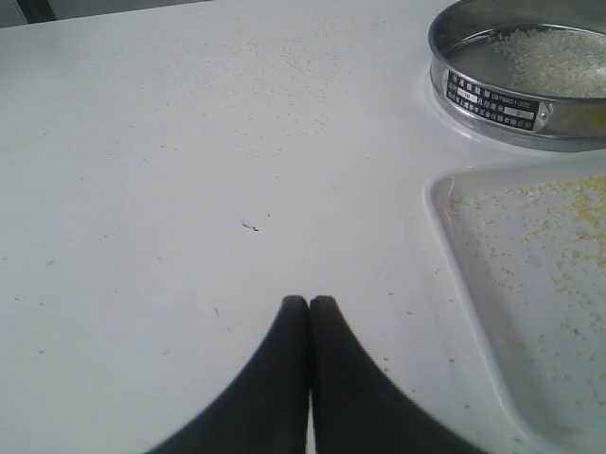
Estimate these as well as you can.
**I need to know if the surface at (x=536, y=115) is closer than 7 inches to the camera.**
No.

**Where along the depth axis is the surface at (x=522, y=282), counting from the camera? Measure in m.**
Around 0.267 meters.

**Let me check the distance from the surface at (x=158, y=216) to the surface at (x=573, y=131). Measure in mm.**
Around 301 millimeters.

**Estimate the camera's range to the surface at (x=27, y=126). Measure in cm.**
Around 45.3 centimeters.

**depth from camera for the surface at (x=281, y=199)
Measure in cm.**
Around 34.0 centimeters.

